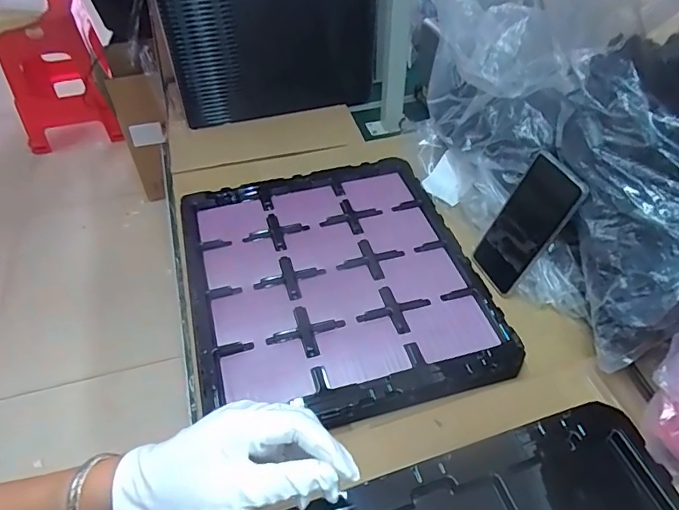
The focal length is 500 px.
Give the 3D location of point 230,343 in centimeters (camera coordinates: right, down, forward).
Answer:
(-11.8, 9.6, 54.0)

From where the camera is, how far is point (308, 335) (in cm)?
54.9

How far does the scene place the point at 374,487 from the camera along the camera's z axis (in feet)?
1.20

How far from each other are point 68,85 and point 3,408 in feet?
3.88

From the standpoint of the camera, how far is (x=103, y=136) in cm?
196.3

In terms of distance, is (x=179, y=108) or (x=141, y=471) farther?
(x=179, y=108)

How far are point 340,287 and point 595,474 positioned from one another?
319mm

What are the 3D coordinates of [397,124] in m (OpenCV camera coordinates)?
(0.102, -0.232, 0.885)

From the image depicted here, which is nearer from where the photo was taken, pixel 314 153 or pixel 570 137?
pixel 570 137

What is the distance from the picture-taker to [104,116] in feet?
6.07

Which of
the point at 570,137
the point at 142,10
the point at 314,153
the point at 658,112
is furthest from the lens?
the point at 142,10

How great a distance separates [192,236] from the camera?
644 millimetres

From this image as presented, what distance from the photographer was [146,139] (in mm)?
1586

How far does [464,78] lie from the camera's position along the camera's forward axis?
760 millimetres

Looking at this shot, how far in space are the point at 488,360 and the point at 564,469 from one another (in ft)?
0.52

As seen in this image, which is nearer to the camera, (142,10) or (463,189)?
(463,189)

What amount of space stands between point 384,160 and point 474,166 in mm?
147

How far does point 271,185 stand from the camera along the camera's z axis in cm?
71.7

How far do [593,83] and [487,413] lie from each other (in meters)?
0.36

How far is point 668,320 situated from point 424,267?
0.26m

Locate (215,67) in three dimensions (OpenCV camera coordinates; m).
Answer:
(-0.307, -0.464, 1.235)

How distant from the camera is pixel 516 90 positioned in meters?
0.63

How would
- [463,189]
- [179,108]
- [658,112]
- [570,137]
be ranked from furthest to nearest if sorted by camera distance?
[179,108] > [463,189] > [570,137] > [658,112]
